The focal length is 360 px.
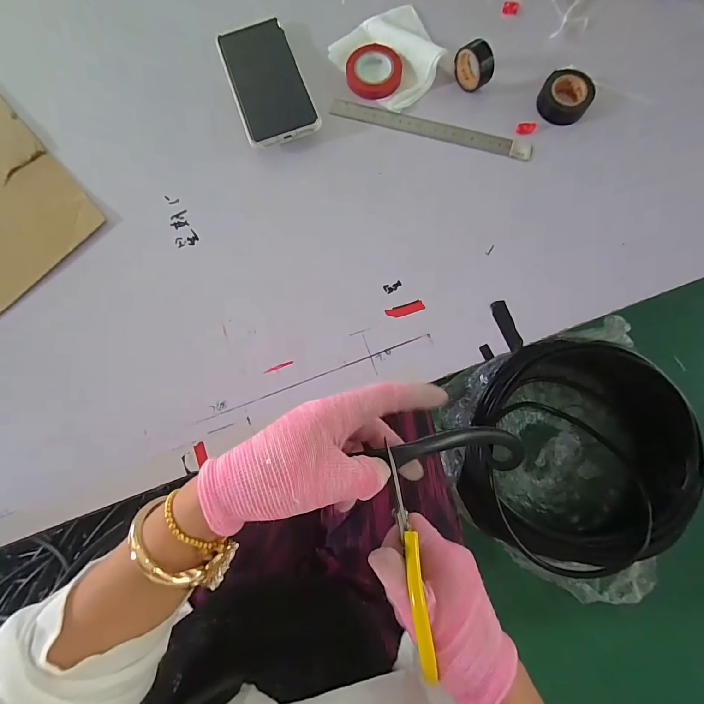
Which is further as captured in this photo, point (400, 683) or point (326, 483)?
point (400, 683)

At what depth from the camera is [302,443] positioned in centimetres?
21.9

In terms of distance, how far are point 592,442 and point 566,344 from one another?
1.026 feet

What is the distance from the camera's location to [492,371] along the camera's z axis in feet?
2.948

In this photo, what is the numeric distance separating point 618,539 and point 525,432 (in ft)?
1.111

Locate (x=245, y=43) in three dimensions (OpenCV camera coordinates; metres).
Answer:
(-0.117, -0.341, 0.399)

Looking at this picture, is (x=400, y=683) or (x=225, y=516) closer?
(x=225, y=516)

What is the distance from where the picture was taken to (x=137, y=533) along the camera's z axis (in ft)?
0.711

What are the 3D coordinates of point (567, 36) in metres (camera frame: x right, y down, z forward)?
(0.242, -0.355, 0.405)

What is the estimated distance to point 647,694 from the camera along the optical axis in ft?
4.680

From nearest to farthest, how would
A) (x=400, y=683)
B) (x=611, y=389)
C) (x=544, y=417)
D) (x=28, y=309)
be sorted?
(x=400, y=683) → (x=28, y=309) → (x=611, y=389) → (x=544, y=417)

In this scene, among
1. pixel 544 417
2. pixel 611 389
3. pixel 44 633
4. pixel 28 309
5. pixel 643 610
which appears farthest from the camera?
pixel 643 610

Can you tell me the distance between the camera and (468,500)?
93.3 centimetres

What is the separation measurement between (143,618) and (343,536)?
228mm

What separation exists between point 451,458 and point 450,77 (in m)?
0.796

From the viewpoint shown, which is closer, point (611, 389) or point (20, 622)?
point (20, 622)

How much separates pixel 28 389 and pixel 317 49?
0.490m

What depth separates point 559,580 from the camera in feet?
3.042

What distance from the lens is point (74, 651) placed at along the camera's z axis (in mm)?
198

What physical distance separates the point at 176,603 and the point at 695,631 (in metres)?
1.981

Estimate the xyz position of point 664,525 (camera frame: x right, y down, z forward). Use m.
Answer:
(0.712, 0.396, 0.823)

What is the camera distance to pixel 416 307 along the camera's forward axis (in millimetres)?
357

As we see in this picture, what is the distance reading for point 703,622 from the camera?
4.333ft
